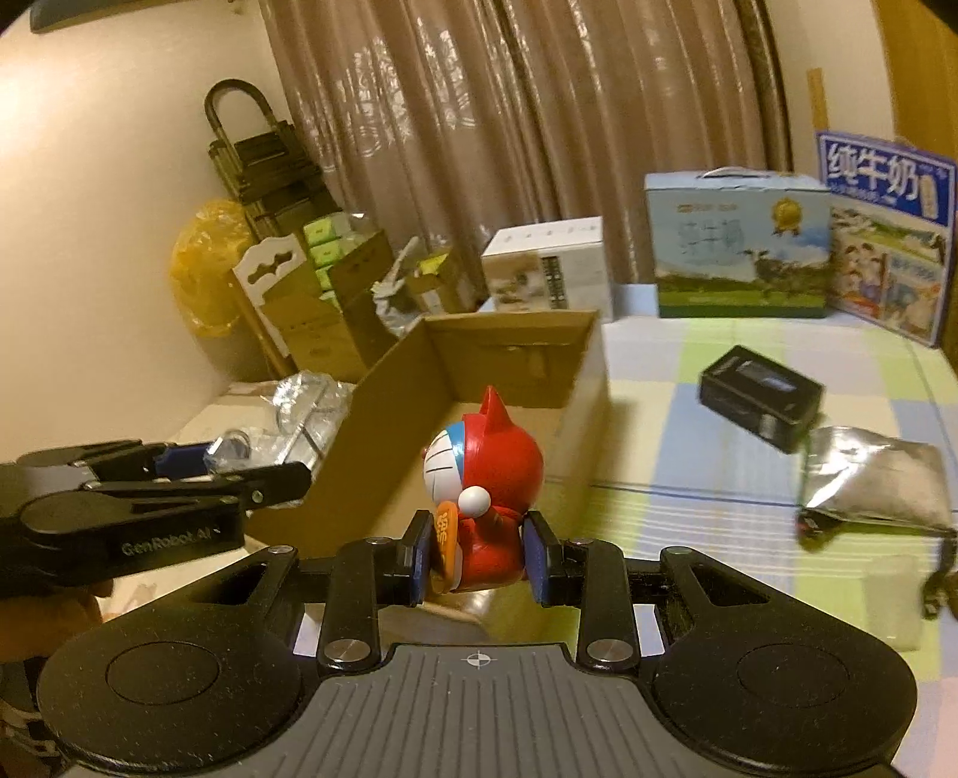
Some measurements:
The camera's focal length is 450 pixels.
1. When packing a bag, which of the box located at (740, 241) or the toy is the less bulky item to fit in?
the toy
2. If the box located at (740, 241) and the toy were each packed in a box cut exactly to size, which box would the toy go into, the bigger box or the smaller box?
the smaller box
